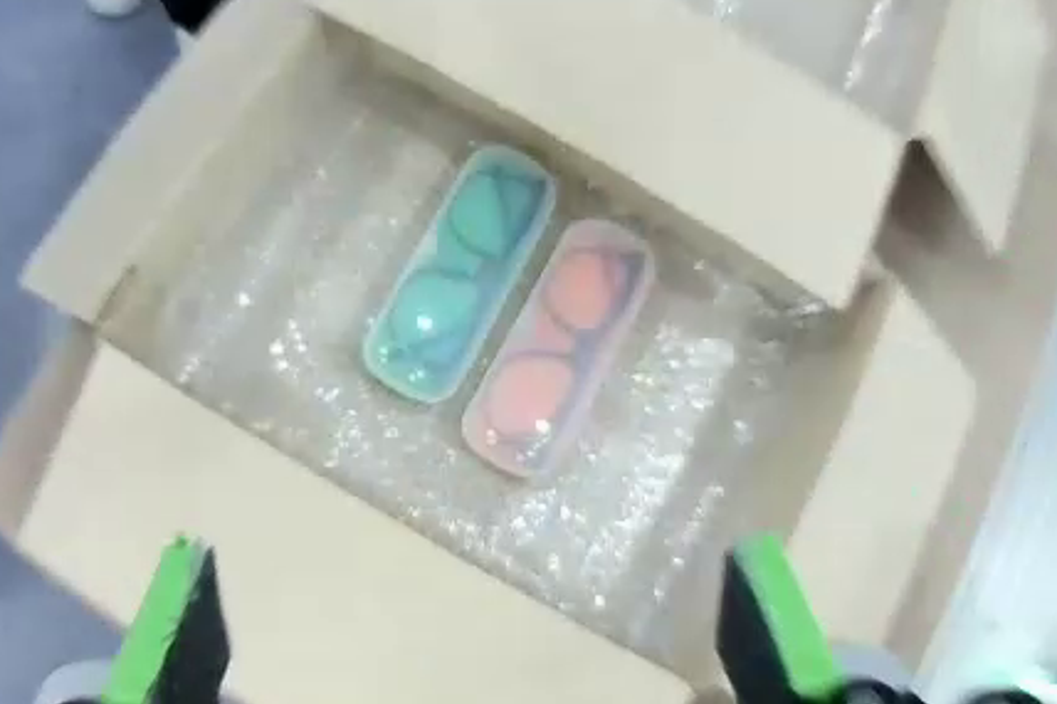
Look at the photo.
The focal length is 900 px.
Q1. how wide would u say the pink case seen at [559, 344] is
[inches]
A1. 2.5 inches

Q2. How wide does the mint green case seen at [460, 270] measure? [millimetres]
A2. 62 millimetres

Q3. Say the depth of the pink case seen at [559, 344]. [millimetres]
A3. 541 millimetres

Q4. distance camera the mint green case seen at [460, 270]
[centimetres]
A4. 53.4 centimetres

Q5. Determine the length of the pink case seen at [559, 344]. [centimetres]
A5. 17.3 centimetres

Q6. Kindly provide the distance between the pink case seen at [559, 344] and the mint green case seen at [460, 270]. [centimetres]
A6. 7.6 centimetres

